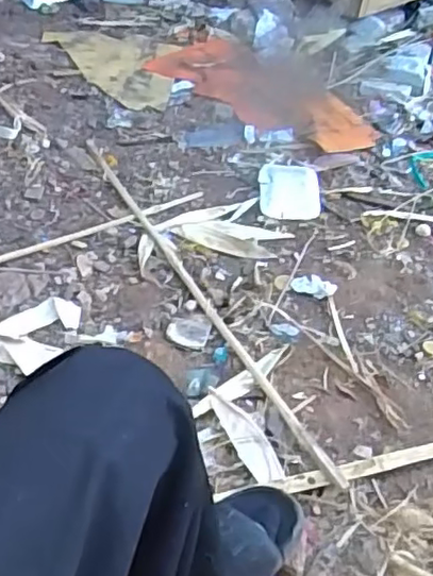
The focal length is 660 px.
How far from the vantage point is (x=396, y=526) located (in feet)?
2.829

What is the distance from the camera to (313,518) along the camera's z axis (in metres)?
0.876

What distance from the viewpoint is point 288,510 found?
2.619 ft

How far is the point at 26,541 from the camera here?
1.161 ft

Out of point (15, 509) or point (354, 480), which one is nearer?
point (15, 509)

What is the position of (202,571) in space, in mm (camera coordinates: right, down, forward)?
(-12, 256, 613)

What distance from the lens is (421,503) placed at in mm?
886

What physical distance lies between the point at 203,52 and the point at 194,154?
44.6cm

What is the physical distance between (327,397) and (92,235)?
548 millimetres

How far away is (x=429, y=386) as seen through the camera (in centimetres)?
102.7

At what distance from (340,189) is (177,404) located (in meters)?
1.035

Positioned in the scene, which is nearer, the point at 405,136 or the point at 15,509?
the point at 15,509

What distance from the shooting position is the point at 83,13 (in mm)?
1962

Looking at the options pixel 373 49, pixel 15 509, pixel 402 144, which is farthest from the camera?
pixel 373 49

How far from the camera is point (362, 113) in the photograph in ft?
5.243

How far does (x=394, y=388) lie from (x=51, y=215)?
73.1 centimetres

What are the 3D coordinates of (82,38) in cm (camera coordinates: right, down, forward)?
(-37.3, -69.5, 182.1)

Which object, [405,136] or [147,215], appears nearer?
[147,215]

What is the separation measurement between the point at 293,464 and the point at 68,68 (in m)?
1.255

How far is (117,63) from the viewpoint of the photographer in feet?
5.683

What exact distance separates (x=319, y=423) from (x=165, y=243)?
0.460 m

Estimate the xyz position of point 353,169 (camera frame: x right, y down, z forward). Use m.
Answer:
(0.302, -0.261, 1.430)

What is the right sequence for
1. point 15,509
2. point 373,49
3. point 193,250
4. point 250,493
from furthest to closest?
point 373,49, point 193,250, point 250,493, point 15,509
